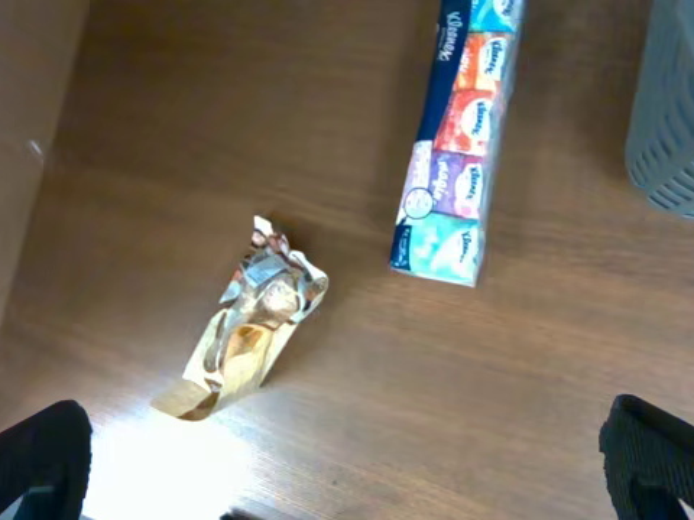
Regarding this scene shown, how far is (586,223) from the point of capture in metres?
0.407

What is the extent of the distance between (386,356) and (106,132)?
17.08 inches

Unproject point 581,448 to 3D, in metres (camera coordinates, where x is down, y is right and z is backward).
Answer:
(0.161, 0.200, -0.388)

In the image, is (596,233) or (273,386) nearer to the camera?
(596,233)

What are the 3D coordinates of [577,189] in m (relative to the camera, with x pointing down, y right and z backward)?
(-0.063, 0.208, -0.412)

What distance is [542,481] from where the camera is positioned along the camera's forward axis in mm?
395

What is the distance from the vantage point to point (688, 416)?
36.8 cm

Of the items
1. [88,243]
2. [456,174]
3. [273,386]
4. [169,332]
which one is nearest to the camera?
[456,174]

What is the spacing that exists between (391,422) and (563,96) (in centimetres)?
34.5

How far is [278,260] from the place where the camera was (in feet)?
1.505

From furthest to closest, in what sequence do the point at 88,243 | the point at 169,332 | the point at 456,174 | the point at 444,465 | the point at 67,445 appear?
1. the point at 88,243
2. the point at 169,332
3. the point at 444,465
4. the point at 456,174
5. the point at 67,445

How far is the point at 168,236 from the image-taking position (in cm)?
53.7

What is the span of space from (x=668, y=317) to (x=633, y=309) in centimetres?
2.7

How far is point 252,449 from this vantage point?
0.478 meters

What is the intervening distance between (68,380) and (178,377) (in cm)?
14.9

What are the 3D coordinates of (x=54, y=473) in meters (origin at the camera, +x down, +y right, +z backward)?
(0.039, -0.053, -0.088)

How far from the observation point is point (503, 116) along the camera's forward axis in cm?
41.6

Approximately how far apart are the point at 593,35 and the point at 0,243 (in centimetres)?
69.1

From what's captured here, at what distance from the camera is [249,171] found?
20.30 inches

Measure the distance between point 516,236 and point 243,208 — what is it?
0.928ft

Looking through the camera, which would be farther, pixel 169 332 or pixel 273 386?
pixel 169 332

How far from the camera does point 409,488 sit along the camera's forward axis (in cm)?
42.8
